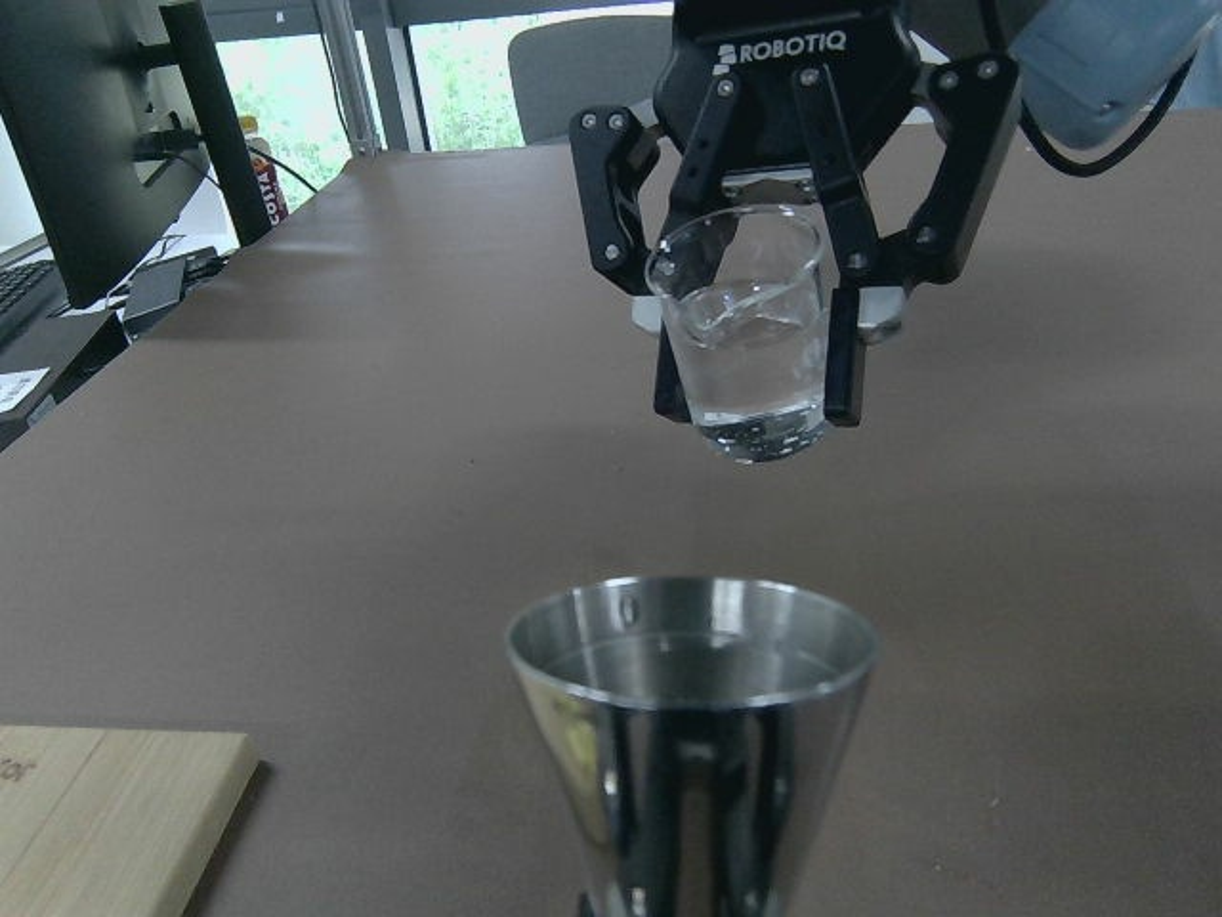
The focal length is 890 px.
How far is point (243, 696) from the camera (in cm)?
40.8
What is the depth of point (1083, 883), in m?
0.303
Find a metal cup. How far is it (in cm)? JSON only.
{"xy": [680, 812], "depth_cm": 10.5}
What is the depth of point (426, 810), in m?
0.349
